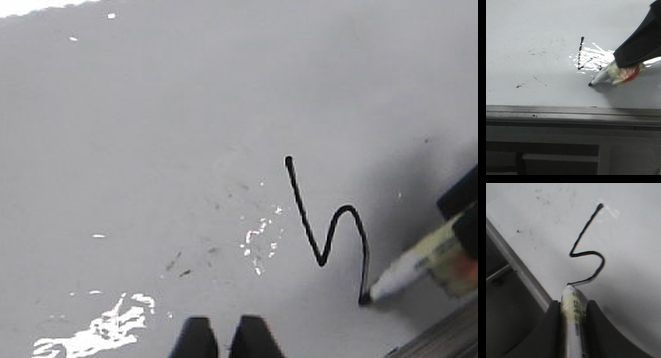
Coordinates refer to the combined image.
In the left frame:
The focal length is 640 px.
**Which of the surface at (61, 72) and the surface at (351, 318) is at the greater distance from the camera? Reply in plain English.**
Of the pair the surface at (61, 72) and the surface at (351, 318), the one farther out is the surface at (351, 318).

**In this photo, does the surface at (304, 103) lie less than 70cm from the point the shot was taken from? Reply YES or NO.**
YES

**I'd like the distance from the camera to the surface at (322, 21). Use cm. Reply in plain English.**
Seen from the camera, the surface at (322, 21) lies at a depth of 35.7cm.

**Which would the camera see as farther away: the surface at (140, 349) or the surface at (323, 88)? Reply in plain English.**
Comparing the surface at (323, 88) and the surface at (140, 349), the more distant object is the surface at (323, 88).

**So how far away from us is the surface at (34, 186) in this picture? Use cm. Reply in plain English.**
From the lens, the surface at (34, 186) is about 26.0cm away.

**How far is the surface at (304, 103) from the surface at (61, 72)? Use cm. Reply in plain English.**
The distance separating the surface at (304, 103) and the surface at (61, 72) is roughly 12.7cm.

